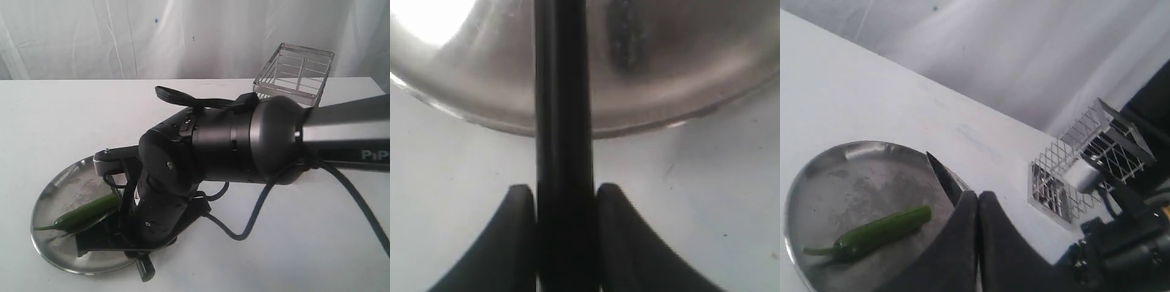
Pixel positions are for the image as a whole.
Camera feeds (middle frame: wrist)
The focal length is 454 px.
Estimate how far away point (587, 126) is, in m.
0.112
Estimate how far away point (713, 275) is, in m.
0.184
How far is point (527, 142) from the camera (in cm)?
19.9
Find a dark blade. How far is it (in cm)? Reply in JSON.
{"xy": [561, 52], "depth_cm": 11.2}
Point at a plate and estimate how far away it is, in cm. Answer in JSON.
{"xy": [400, 80], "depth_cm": 19.3}
